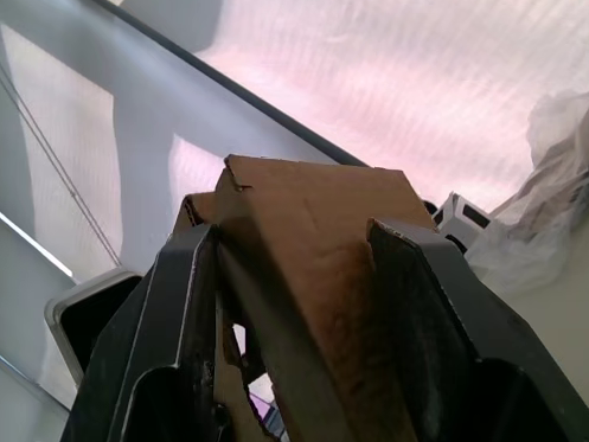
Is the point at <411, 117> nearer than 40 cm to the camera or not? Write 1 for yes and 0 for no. 0
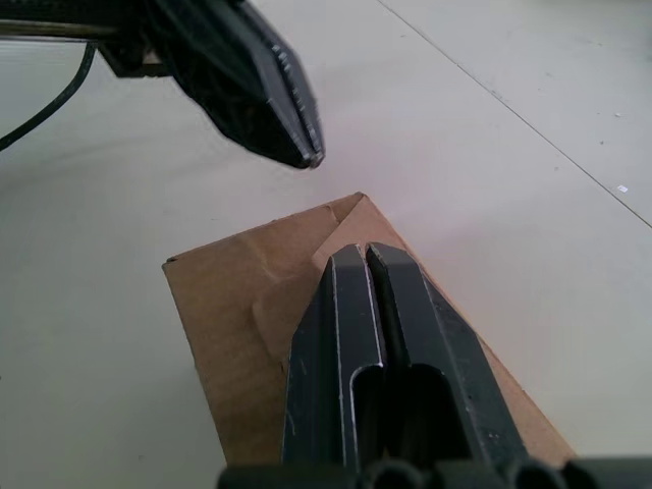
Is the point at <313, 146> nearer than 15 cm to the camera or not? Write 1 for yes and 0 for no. 1
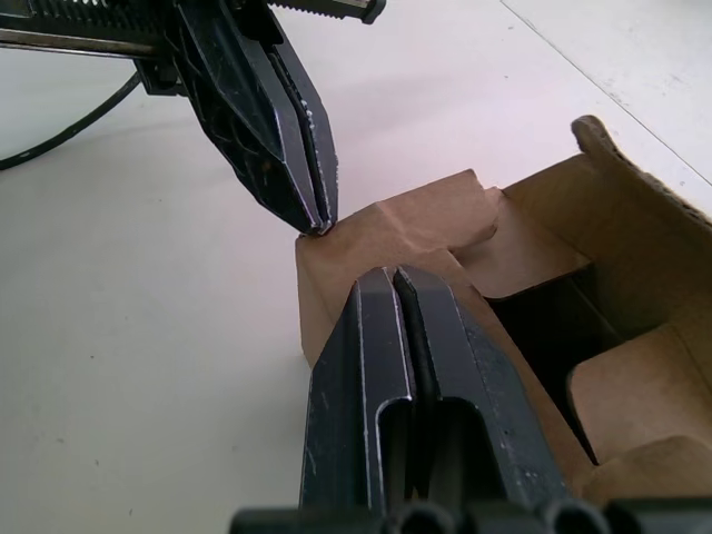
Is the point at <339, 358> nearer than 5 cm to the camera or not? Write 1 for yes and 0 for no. 0
